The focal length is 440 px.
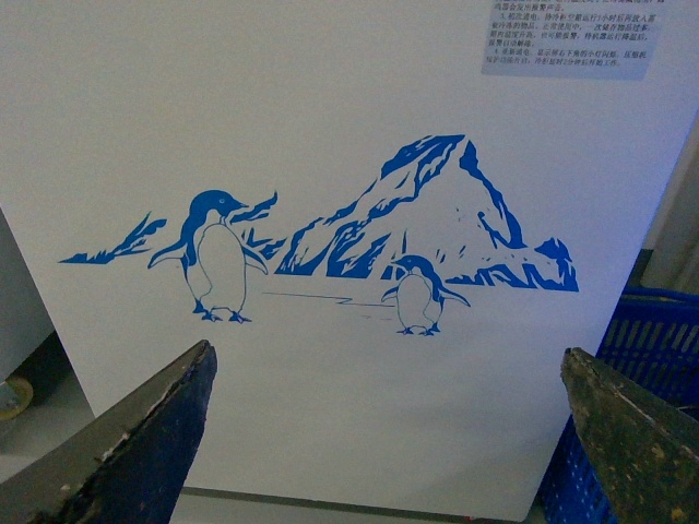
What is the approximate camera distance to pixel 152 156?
334mm

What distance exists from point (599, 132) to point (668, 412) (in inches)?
10.89

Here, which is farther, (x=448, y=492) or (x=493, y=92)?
(x=448, y=492)

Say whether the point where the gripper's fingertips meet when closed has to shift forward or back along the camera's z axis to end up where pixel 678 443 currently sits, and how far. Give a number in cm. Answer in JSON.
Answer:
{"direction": "back", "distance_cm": 3.3}

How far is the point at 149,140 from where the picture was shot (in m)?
0.327

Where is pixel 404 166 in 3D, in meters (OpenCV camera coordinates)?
(0.041, -0.075, 0.322)

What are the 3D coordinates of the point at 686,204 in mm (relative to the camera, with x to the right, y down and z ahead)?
(723, -136, 924)

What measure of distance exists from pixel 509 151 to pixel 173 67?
0.797 ft

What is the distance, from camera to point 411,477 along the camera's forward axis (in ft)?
1.678

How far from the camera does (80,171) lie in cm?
34.7

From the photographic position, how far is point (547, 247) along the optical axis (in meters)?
0.346

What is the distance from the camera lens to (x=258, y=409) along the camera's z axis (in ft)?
1.546

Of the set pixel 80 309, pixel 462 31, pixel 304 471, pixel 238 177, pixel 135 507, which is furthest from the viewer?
pixel 304 471

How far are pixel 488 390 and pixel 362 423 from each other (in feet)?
0.450

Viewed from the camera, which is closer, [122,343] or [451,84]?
[451,84]

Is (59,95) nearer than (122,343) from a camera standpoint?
Yes

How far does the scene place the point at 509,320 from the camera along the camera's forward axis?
15.11 inches

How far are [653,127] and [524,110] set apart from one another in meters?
0.088

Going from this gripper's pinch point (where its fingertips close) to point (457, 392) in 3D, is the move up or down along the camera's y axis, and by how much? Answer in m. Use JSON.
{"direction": "down", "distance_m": 0.103}

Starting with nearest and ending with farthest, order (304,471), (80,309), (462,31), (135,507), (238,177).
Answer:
(135,507), (462,31), (238,177), (80,309), (304,471)

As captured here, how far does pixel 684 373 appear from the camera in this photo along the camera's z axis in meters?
0.613

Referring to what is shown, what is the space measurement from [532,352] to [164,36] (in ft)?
1.282

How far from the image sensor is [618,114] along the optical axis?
11.44 inches

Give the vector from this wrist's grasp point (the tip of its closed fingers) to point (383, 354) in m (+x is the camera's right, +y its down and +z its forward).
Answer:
(0.024, 0.060, 0.312)

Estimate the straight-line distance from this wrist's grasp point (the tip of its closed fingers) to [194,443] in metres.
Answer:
0.046

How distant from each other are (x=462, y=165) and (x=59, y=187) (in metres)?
0.324

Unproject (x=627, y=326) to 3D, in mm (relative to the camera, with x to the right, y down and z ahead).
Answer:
(365, 78, 567)
